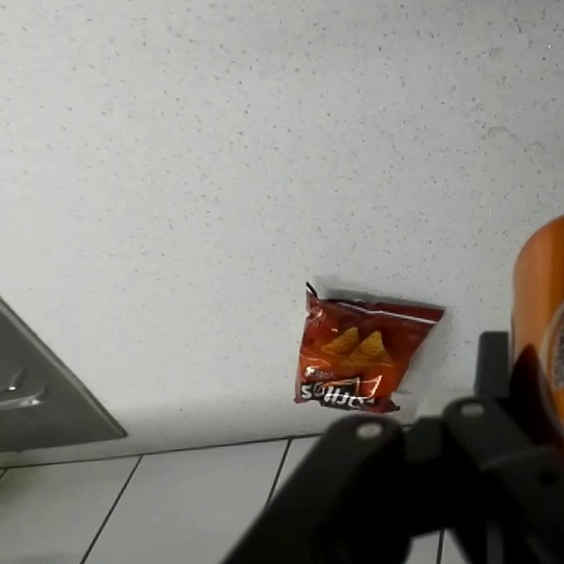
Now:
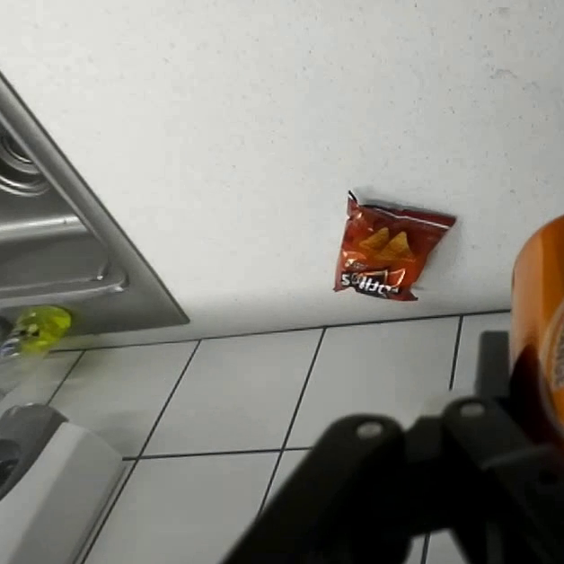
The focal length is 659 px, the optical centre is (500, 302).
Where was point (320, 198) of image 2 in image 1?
[272, 291]
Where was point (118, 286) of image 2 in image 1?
[35, 398]
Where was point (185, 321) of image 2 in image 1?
[122, 435]
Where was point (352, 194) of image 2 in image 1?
[311, 286]
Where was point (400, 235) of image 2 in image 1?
[374, 336]
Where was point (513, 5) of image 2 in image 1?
[508, 44]
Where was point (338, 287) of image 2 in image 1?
[298, 399]
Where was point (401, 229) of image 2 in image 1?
[375, 328]
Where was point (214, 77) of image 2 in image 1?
[126, 148]
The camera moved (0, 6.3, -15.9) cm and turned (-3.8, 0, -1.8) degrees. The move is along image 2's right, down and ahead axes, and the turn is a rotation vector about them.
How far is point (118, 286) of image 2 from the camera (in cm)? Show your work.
Same point in image 1: (35, 398)
Lens distortion: small
With the camera's turn undone = (35, 398) rotated by (3.8, 0, 1.8) degrees = (36, 339)
Parallax in x = 36 - 118 = -82 px
Pixels from centre = 36 - 500 = -464 px
Depth = (focal length * move right - pixels from centre * move ahead) / parallax = (659 * 0 - (-464) * (-15.9)) / (-82) = (0 - 7377.6) / (-82) = -7377.6 / (-82) = 90.0 cm
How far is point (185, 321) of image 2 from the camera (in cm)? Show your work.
Same point in image 1: (122, 435)
Lens distortion: small
With the camera's turn undone = (122, 435) rotated by (3.8, 0, 1.8) degrees = (123, 378)
Parallax in x = 123 - 185 = -62 px
Pixels from centre = 123 - 500 = -377 px
Depth = (focal length * move right - pixels from centre * move ahead) / parallax = (659 * 0 - (-377) * (-15.9)) / (-62) = (0 - 5994.3) / (-62) = -5994.3 / (-62) = 96.7 cm
